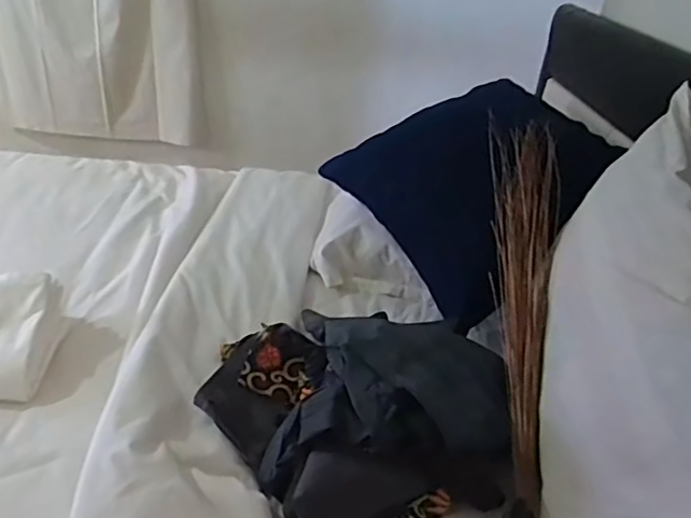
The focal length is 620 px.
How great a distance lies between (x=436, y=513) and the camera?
2.401 feet

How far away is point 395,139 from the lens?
42.22 inches

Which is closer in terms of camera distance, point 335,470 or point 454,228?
point 335,470

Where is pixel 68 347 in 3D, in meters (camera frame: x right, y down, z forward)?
(-0.417, 0.133, 0.926)

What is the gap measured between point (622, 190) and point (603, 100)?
1.605 ft

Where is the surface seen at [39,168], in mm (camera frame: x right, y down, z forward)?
(-711, -209, 1437)

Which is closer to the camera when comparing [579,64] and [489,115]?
[489,115]

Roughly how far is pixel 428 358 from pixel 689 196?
1.182 ft

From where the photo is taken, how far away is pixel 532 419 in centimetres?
76.9

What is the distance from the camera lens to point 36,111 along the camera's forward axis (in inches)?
92.11

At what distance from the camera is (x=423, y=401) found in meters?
0.74

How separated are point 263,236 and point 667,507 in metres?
0.83

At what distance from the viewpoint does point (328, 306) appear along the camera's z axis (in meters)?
1.11

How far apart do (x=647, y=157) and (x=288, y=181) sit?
87.2 centimetres

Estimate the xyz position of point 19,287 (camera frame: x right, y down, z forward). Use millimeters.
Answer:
(-478, 42, 904)

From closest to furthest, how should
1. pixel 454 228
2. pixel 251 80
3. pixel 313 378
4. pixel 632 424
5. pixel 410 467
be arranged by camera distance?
1. pixel 632 424
2. pixel 410 467
3. pixel 313 378
4. pixel 454 228
5. pixel 251 80

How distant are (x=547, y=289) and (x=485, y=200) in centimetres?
18.7

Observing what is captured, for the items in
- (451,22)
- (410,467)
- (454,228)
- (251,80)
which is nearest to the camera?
(410,467)

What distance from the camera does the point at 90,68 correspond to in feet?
7.38

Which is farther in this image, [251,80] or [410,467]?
[251,80]

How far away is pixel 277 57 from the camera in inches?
94.02

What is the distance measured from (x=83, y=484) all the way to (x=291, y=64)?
6.608 feet

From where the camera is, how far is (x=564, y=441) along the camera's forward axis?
719mm
